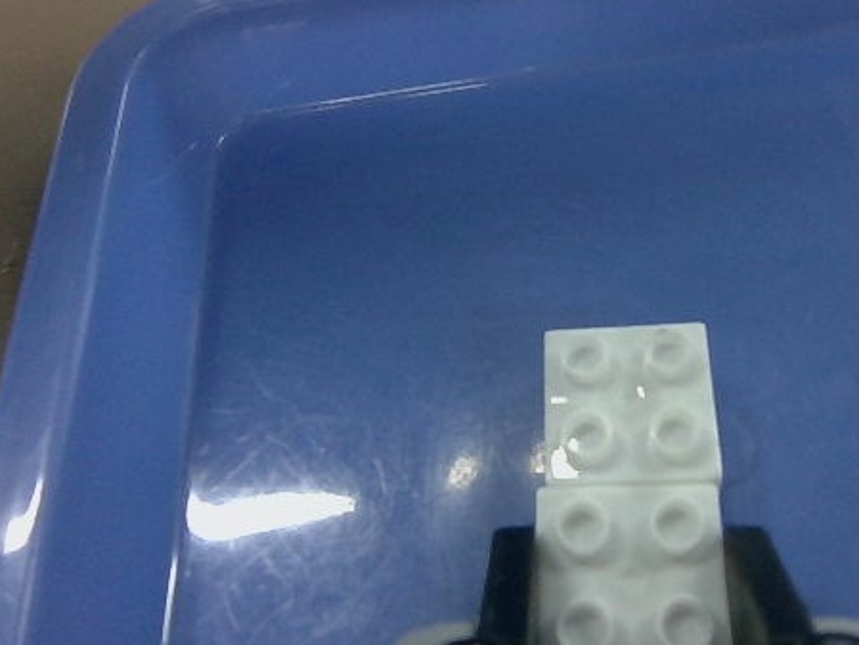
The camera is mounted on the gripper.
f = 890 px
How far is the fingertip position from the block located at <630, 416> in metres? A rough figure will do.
Around 0.03 m.

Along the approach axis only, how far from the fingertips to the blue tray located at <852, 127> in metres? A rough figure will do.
Around 0.08 m.

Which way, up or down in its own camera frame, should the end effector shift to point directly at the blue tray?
Up.

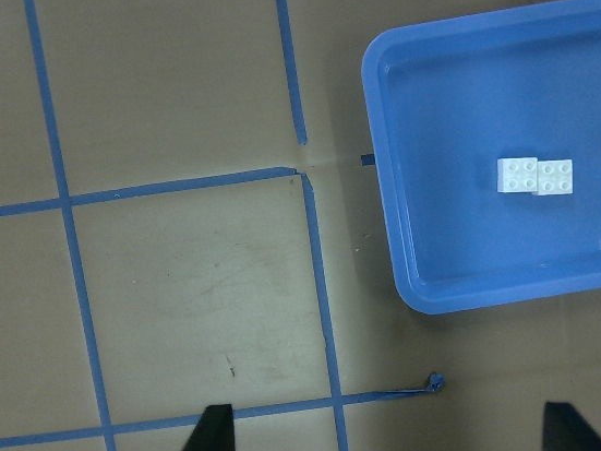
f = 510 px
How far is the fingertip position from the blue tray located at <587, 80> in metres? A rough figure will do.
Around 0.44 m.

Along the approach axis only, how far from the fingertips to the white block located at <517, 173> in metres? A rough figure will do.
Around 0.33 m.

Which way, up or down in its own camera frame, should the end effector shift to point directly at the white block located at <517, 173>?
Up.

